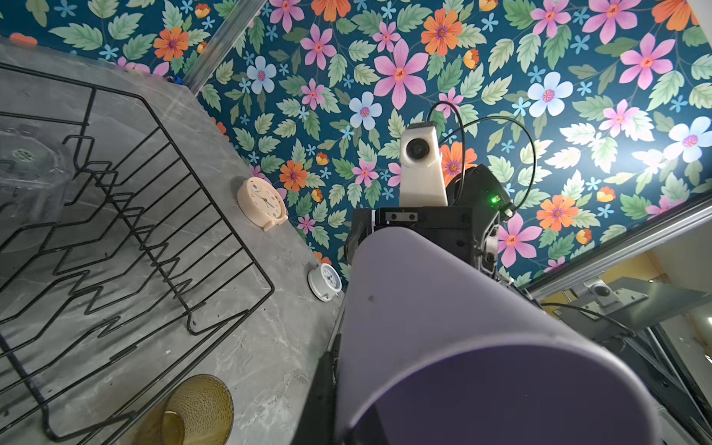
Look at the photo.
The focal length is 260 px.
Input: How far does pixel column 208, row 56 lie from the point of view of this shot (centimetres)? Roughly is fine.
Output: 67cm, roughly.
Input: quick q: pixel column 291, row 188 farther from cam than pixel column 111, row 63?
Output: Yes.
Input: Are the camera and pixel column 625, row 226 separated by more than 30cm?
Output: Yes.
